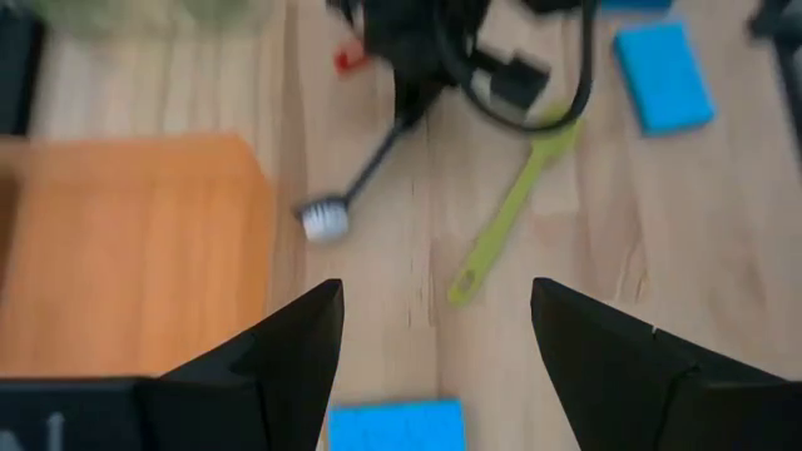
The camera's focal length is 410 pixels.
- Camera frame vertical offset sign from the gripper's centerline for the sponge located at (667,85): up
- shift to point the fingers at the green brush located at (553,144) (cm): right by 12.3, then up by 0.3
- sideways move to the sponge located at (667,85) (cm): right by 22.9
